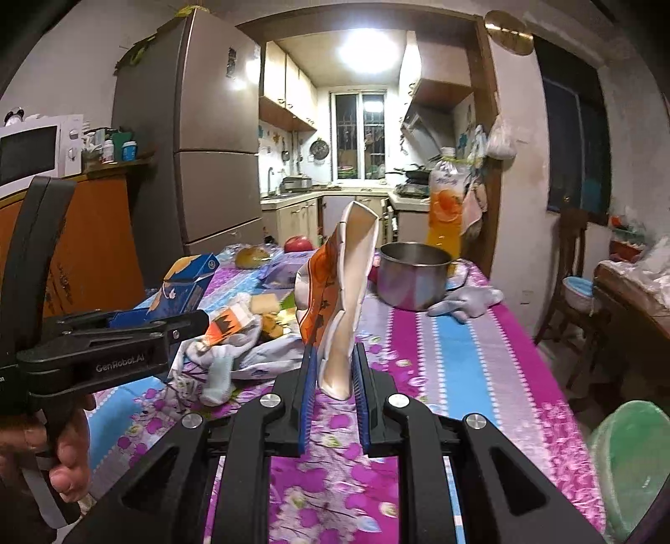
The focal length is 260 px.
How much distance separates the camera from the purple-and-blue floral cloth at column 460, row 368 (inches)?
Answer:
11.5 inches
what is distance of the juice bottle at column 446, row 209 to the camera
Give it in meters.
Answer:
0.504 meters
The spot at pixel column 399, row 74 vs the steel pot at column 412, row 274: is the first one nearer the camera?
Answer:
no
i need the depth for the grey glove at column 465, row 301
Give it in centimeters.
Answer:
39.1 centimeters
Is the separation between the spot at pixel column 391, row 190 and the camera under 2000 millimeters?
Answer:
no
